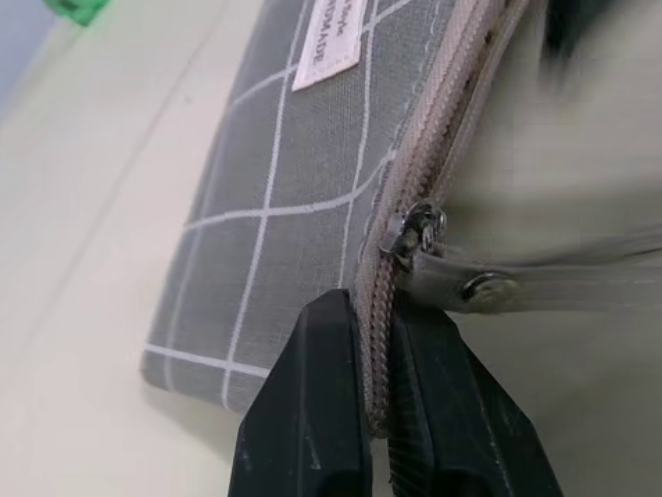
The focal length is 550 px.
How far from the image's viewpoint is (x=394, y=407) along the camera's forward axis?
0.243 ft

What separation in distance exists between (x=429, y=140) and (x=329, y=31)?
63 millimetres

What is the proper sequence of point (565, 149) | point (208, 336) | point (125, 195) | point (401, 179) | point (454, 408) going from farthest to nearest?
point (125, 195) > point (208, 336) > point (565, 149) > point (401, 179) > point (454, 408)

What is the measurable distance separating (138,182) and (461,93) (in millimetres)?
201

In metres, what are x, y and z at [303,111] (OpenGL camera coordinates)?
(-0.007, 0.034, -0.137)

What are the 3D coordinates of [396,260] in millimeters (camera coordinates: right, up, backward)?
(10, -2, -81)

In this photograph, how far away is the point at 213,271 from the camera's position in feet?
0.492

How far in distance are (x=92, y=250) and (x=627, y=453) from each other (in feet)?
0.781

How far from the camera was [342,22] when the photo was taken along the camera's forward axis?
0.134m

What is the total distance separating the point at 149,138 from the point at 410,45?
199 mm

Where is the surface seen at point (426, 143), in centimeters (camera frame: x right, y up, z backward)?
(1.5, 1.7, -8.9)

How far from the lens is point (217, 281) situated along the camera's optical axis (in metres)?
0.147

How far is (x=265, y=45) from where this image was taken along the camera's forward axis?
0.167 meters

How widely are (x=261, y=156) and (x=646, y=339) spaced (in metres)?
0.098

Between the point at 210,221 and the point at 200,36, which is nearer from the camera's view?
the point at 210,221

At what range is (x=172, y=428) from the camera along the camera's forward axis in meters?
0.158

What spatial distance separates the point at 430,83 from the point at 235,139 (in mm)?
82

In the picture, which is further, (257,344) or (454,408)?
(257,344)

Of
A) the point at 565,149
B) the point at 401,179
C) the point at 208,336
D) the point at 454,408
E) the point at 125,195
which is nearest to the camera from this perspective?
the point at 454,408

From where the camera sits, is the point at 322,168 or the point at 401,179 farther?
the point at 322,168

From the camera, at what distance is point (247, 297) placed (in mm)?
133

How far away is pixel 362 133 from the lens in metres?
0.112

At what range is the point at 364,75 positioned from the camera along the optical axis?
11.8cm
